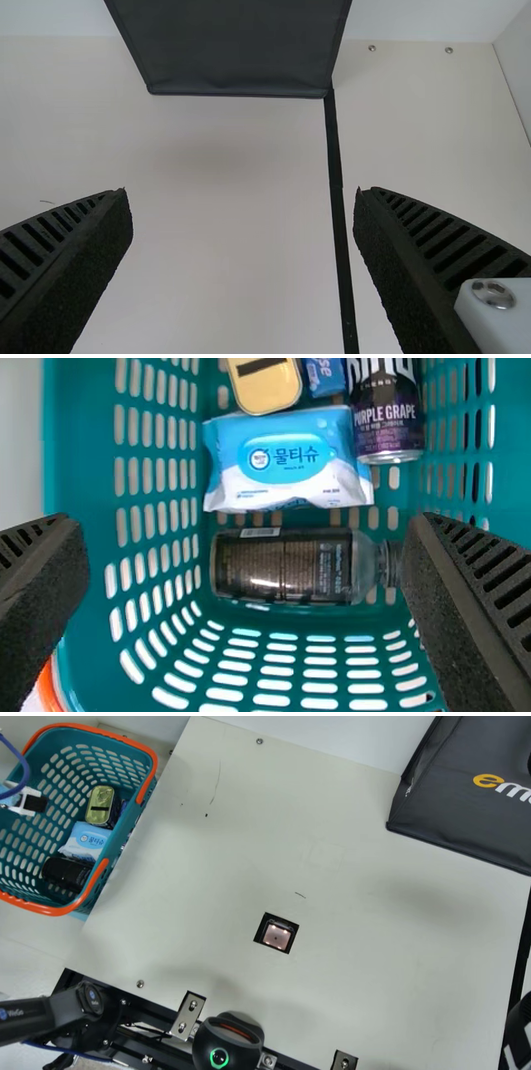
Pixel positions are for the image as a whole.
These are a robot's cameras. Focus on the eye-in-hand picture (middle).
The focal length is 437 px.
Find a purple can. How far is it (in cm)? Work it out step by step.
Position in the image: (382, 361)
Edge pixels: (346, 368), (417, 362)
Size in pixels = √((417 - 346)² + (368 - 362)²) = 71 px
Real size ≈ 5.7 cm
Depth = focal length · real size / size in pixels = 437 · 5.7 / 71 = 35.1 cm
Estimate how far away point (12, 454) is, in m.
0.359
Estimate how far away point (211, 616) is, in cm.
40.7
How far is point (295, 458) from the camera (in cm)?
37.0
